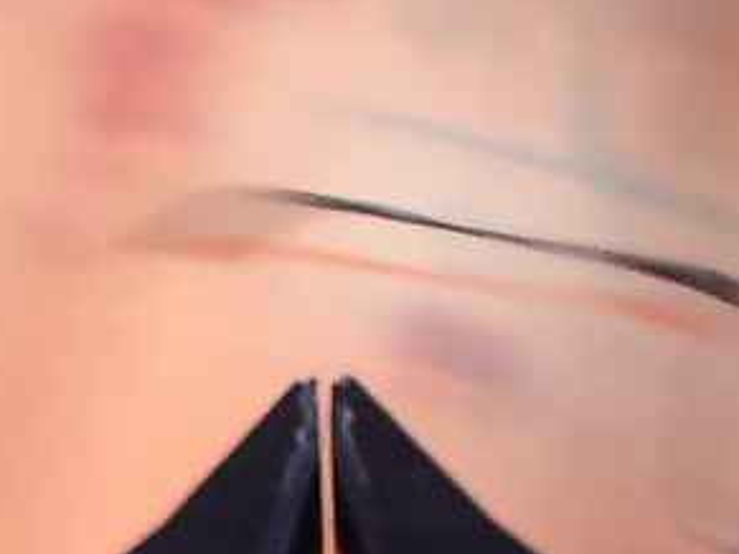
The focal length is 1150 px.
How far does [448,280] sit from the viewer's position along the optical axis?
0.296 meters

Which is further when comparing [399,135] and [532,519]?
[399,135]

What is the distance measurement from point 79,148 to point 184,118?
0.097ft

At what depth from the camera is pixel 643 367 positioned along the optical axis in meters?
0.291

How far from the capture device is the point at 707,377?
0.290 m

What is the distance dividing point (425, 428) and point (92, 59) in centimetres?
13.5

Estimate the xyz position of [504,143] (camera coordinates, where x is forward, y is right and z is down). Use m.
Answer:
(0.305, 0.036, -0.035)

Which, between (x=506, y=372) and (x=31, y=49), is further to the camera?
(x=31, y=49)

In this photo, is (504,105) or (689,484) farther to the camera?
(504,105)

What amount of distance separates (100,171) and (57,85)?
0.029 metres

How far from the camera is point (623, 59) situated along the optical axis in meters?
0.311

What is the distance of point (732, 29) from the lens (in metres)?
0.313

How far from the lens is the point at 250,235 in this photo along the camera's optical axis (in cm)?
30.0

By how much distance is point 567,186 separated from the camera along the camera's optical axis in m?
0.302

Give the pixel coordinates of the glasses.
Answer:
(549, 242)

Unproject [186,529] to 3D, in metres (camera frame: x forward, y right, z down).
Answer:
(0.098, -0.015, 0.021)

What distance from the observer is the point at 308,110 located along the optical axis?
0.308 metres

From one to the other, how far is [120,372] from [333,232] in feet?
0.214
